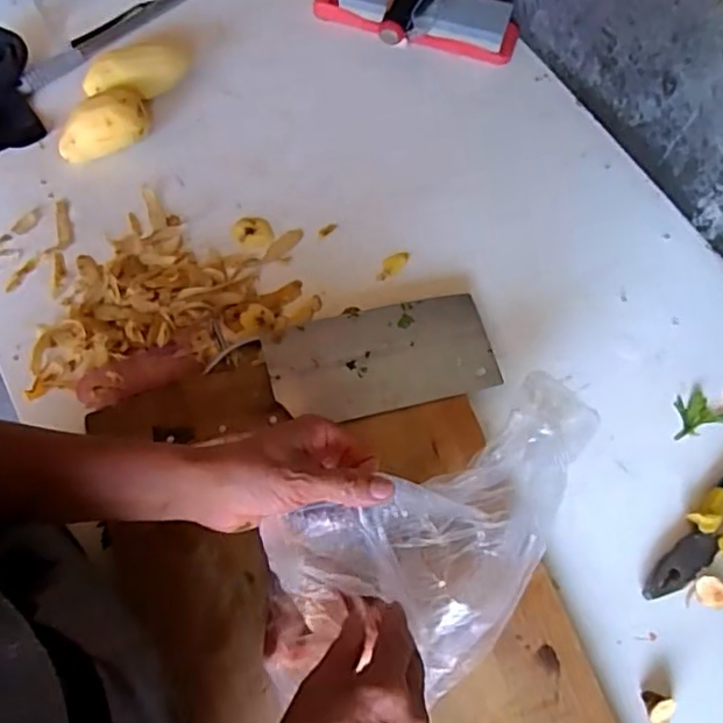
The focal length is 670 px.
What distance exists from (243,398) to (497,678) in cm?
30.8

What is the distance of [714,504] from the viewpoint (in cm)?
60.0

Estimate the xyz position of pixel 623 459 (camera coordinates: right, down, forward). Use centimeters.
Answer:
(23.5, 8.9, 62.6)

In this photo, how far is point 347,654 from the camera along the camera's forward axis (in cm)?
42.3

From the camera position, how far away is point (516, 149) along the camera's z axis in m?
0.75

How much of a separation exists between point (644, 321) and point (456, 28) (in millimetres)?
399

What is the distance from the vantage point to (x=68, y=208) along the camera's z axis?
0.69m

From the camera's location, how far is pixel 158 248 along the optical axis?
0.68 metres

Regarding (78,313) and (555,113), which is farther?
(555,113)

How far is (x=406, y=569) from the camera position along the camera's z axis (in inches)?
18.48

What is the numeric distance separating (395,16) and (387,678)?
2.195ft

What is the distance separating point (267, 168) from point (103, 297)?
225 millimetres

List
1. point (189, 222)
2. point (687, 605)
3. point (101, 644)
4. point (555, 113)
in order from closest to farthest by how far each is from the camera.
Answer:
1. point (101, 644)
2. point (687, 605)
3. point (189, 222)
4. point (555, 113)

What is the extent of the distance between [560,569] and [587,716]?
111 mm

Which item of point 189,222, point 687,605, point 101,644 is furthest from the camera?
point 189,222

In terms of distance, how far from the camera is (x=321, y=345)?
2.015ft

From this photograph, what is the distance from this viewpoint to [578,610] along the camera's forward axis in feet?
1.87

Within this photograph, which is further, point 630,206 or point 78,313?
point 630,206

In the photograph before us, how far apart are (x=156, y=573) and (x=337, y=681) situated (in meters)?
0.21

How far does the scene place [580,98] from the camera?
79.0 centimetres

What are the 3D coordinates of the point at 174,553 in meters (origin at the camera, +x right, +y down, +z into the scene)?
(-0.156, 0.158, 0.539)

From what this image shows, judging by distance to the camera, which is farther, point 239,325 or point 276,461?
point 239,325

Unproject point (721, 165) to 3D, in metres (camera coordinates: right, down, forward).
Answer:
(0.342, -0.188, 0.669)
